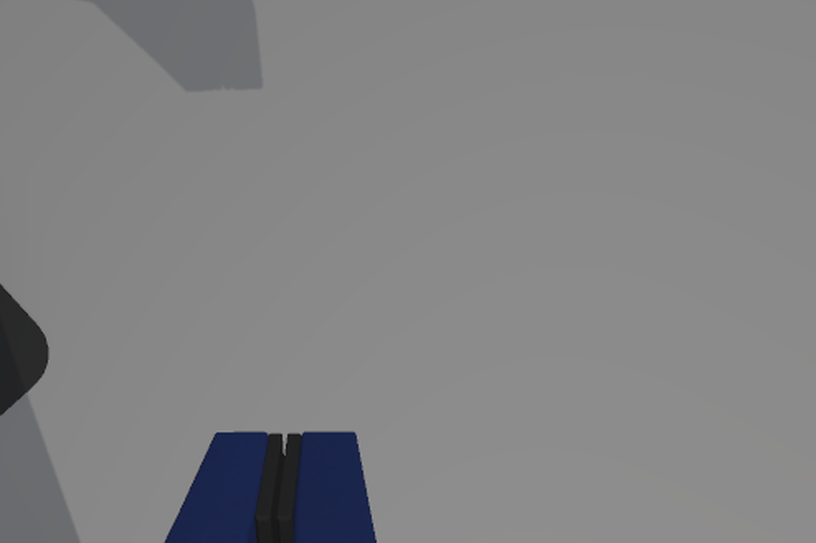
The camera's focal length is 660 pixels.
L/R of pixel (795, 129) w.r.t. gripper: right
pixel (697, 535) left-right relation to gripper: right
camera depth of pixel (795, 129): 24.1 centimetres
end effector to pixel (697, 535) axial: 8.3 centimetres
